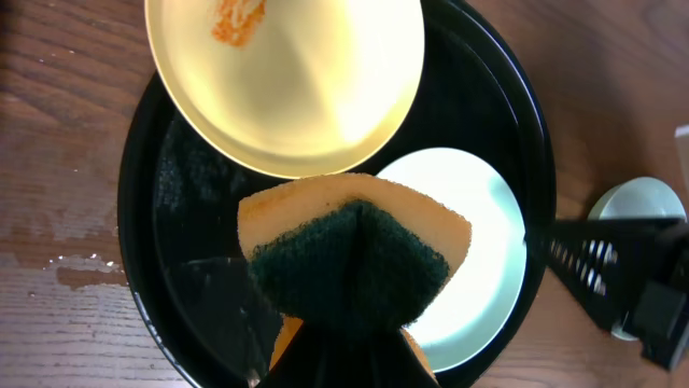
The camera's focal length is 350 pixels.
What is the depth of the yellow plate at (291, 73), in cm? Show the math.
Physical span ≈ 16.9 cm
Edge pixels: (167, 88), (416, 88)
Span in the image = 416 - 167 = 249 px
Depth = focal length × physical span / span in the image = 350 × 16.9 / 249 = 23.8 cm
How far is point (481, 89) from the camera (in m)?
0.326
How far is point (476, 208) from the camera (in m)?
0.323
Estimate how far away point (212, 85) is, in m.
0.223
